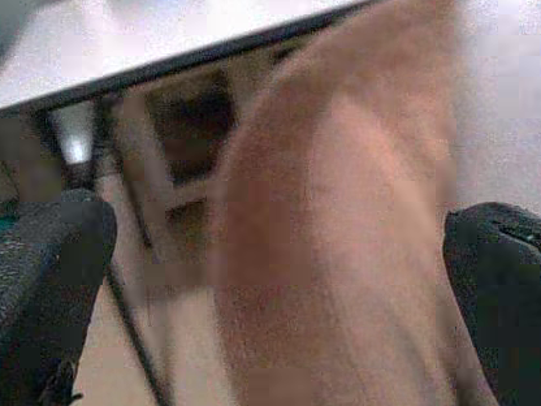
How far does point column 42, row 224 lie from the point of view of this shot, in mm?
79 millimeters.
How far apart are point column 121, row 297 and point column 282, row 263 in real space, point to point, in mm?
512 millimeters.
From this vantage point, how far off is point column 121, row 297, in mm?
836 millimeters.
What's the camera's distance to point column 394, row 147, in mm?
509 millimeters.
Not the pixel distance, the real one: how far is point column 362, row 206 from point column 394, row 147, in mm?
94 millimeters.
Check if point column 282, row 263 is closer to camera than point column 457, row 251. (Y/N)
N.
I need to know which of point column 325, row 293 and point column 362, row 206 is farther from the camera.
Point column 362, row 206.
